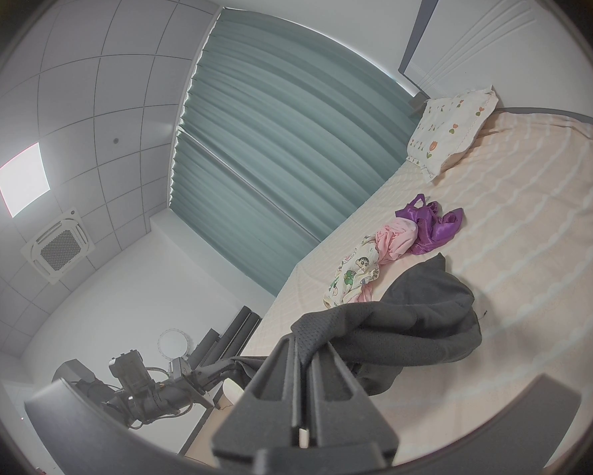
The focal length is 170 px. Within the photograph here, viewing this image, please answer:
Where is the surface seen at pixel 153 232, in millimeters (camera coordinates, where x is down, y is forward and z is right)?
(-117, 2806, -2806)

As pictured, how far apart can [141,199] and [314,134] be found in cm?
277.2

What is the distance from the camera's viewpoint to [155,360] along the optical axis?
5.715 feet

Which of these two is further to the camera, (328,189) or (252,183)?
(252,183)

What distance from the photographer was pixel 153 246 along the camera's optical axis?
106.22 inches

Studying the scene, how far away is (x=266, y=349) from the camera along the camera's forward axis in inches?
33.22

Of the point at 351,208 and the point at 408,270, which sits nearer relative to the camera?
the point at 408,270

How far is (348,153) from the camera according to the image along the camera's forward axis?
1.478 m

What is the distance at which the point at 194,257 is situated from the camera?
2.732 metres

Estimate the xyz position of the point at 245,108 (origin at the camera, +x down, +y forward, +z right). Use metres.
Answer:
(-1.366, 1.544, -0.540)

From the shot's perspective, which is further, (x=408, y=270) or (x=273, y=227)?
(x=273, y=227)

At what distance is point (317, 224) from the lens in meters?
1.995

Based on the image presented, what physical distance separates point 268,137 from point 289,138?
0.749ft

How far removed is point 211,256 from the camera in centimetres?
291.1

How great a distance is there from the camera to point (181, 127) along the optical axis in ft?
6.281

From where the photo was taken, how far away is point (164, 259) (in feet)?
8.844

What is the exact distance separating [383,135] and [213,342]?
10.720 ft

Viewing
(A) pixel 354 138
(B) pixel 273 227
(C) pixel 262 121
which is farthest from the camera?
(B) pixel 273 227

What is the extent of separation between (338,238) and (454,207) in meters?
0.907

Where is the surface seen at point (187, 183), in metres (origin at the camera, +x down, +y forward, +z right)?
(-0.872, 2.427, -1.733)

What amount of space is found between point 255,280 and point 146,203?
2.375 m

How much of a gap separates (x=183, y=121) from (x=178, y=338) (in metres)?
3.182

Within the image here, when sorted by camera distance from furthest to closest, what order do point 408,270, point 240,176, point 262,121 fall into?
point 240,176
point 262,121
point 408,270
